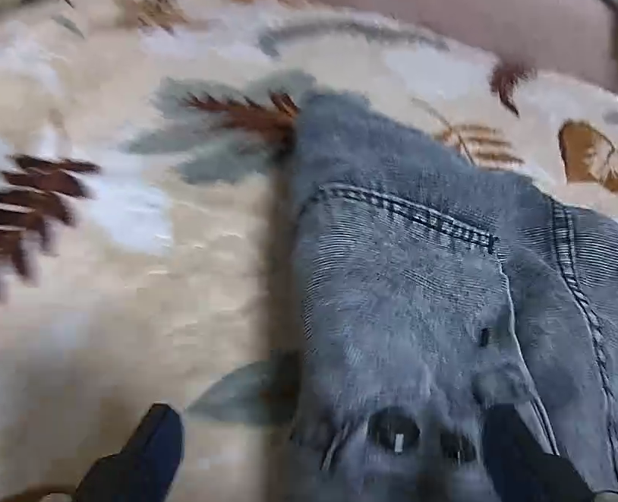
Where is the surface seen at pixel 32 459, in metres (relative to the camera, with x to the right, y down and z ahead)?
(-0.099, 0.071, 0.132)

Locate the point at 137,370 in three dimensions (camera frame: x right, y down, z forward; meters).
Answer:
(-0.065, 0.044, 0.164)

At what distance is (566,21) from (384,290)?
1.695 feet

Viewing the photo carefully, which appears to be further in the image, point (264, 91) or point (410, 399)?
point (264, 91)

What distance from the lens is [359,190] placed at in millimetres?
181

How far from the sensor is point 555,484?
2.80 inches

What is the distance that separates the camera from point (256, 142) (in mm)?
264

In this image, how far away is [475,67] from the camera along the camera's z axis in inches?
16.57

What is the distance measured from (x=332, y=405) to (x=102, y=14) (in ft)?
1.113

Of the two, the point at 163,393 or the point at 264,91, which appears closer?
the point at 163,393

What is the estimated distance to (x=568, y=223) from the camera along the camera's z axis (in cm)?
20.1

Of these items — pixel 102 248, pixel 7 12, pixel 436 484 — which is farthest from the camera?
pixel 7 12

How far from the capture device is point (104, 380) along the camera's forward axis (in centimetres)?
15.8

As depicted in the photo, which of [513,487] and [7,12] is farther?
[7,12]

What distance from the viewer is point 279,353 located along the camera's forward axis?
0.180 meters

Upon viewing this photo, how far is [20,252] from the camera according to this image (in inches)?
7.28

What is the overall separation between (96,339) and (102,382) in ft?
0.062

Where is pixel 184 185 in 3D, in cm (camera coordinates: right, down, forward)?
(-6.3, -3.4, 23.0)

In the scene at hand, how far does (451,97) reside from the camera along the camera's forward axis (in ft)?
1.169

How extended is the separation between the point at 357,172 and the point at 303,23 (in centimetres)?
28.3

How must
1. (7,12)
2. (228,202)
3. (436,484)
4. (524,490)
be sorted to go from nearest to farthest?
(524,490) → (436,484) → (228,202) → (7,12)

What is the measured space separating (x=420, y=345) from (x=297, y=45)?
0.979 ft

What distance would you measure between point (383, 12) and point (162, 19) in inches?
10.28
